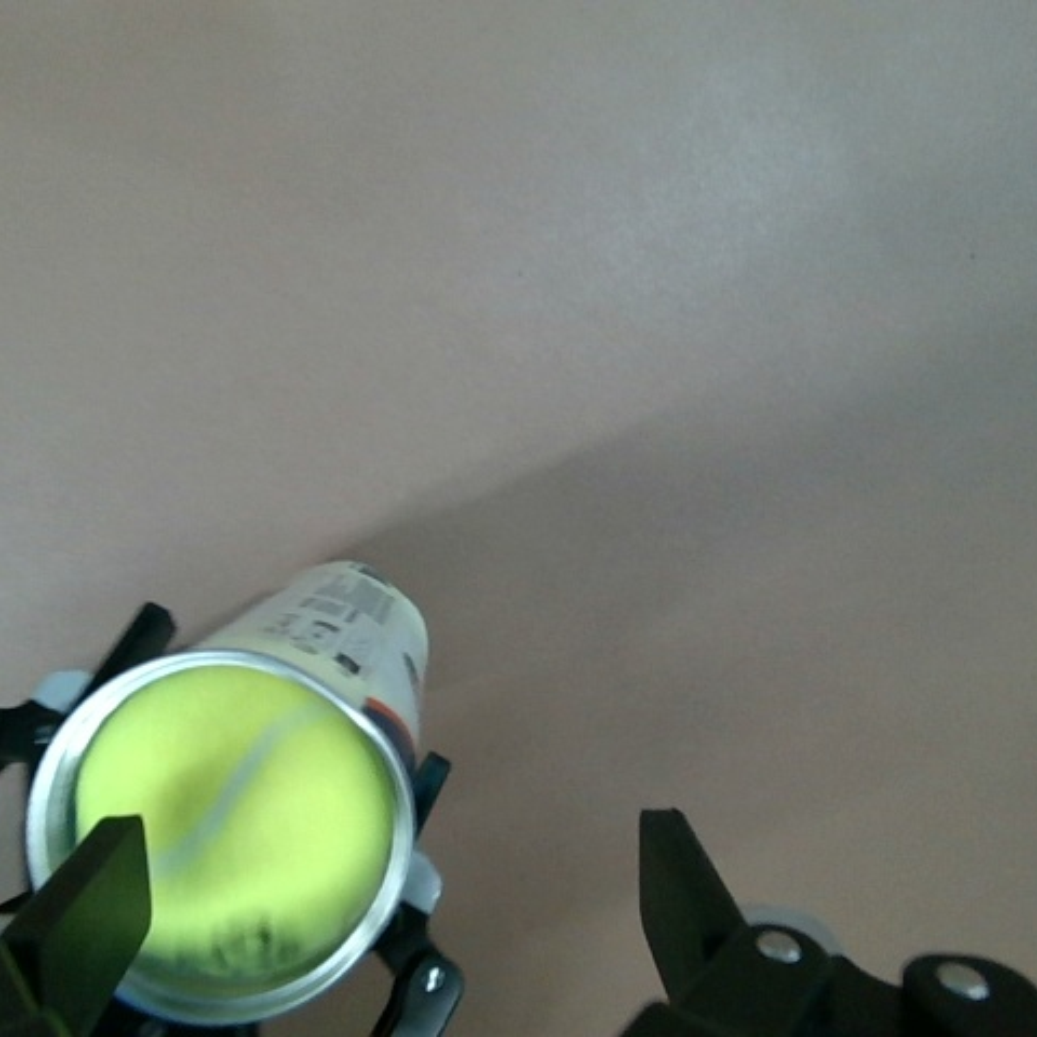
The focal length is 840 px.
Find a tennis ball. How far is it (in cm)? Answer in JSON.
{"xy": [260, 789], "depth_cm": 17.4}
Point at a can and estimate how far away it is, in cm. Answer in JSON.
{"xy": [307, 625], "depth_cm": 20.6}
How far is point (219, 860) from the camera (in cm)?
17.3
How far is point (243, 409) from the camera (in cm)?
35.5
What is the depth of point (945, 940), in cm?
39.9
